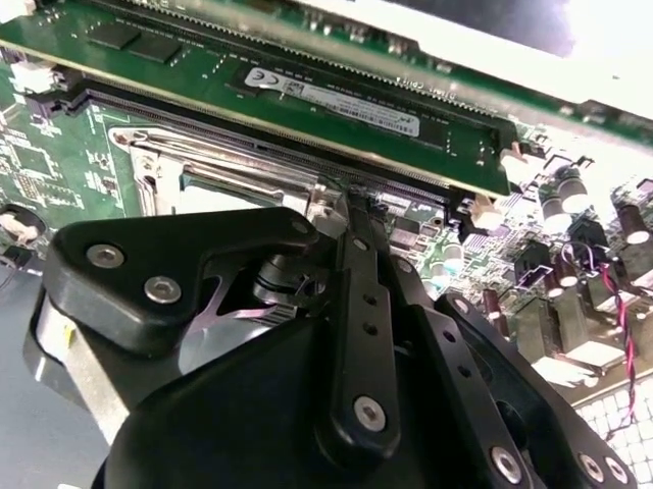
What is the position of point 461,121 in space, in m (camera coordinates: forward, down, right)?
(0.118, -0.035, 0.040)

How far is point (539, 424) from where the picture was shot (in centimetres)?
8.8

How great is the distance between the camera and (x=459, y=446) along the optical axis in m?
0.066

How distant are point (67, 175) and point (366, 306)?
0.159 meters

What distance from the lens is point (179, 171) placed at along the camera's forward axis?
0.154m

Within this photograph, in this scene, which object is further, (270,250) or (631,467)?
(631,467)

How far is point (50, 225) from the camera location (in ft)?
0.691

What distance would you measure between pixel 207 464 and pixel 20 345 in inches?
8.64

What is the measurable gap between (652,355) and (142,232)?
171 millimetres

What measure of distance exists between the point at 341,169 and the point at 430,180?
0.031 metres

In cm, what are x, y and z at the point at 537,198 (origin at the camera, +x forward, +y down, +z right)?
(14.0, -1.5, 7.4)

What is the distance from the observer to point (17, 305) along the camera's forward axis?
226mm

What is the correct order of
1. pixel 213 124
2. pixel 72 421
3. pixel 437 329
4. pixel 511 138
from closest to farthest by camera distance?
pixel 437 329 < pixel 511 138 < pixel 213 124 < pixel 72 421

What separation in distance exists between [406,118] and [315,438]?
84 mm

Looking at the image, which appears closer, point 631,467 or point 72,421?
point 631,467

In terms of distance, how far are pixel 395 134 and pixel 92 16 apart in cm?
8.9

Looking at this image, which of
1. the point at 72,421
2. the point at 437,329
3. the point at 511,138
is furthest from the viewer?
the point at 72,421

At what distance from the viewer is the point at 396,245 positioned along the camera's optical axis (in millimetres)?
160

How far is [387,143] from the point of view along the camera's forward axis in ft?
0.338

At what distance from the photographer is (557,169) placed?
0.425 ft

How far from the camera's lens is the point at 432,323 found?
9.4 cm

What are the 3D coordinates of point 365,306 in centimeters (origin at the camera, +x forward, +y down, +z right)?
(8.8, 1.4, 0.9)
